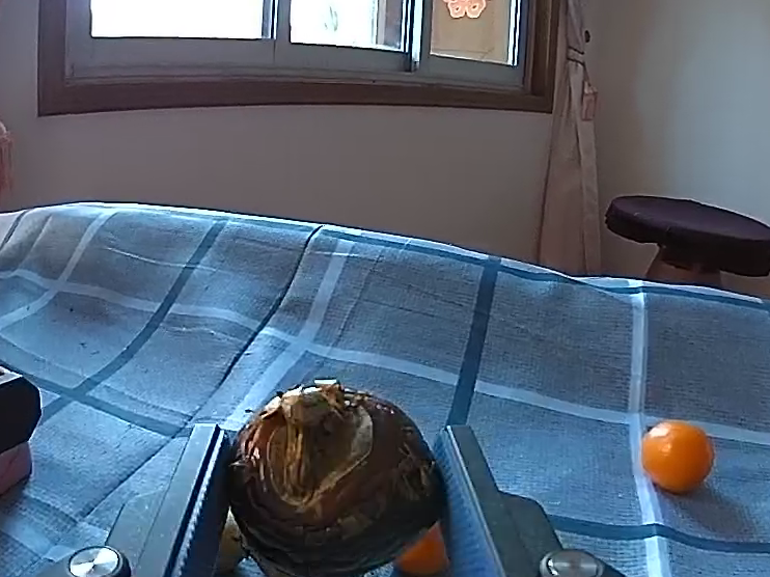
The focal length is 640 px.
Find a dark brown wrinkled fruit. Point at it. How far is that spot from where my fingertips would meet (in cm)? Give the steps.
Where the fingertips would meet: pixel (331, 452), depth: about 12.9 cm
Dark brown wrinkled fruit: pixel (333, 482), depth: about 10.2 cm
Forward = object depth - fingertip depth = 10.2 - 12.9 = -2.7 cm
Right of the fingertips: about 0.0 cm
Down from the fingertips: about -0.3 cm
Straight-line distance = sqrt(forward^2 + right^2 + down^2) = sqrt((-2.7)^2 + 0.0^2 + (-0.3)^2) = 2.7 cm
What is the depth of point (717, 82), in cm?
198.1
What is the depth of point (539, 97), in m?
2.189
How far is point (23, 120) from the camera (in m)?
1.100
